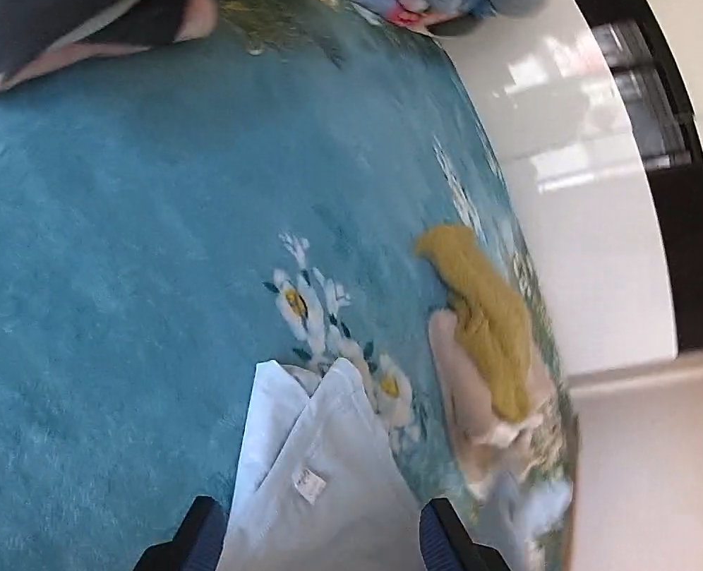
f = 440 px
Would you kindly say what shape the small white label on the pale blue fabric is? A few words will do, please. Roughly rectangular
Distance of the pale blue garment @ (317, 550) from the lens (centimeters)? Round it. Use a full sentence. From the look of it, the pale blue garment @ (317, 550) is 25 centimeters from the camera.
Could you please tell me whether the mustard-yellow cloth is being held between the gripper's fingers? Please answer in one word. No
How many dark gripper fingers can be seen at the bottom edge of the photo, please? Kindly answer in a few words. Two gripper fingers
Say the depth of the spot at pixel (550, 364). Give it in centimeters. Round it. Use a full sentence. The spot at pixel (550, 364) lies at roughly 127 centimeters from the camera.
